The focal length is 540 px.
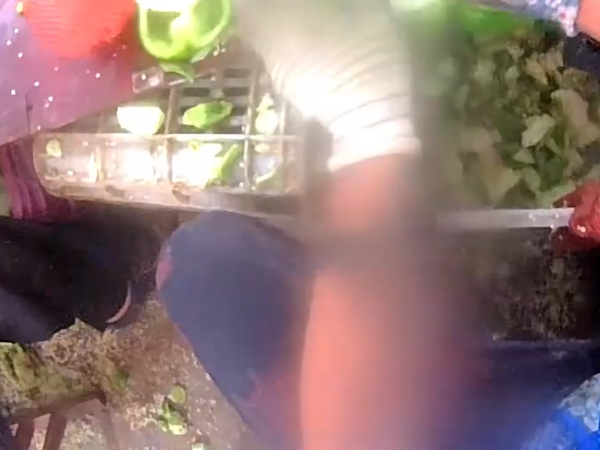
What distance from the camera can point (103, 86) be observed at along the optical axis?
17.37 inches

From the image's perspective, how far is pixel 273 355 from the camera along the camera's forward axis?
1.154 ft

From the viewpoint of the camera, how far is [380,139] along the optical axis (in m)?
0.330

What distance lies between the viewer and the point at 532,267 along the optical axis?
0.682 meters

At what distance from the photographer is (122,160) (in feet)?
1.518

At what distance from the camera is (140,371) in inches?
32.47

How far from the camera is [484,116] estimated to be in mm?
570
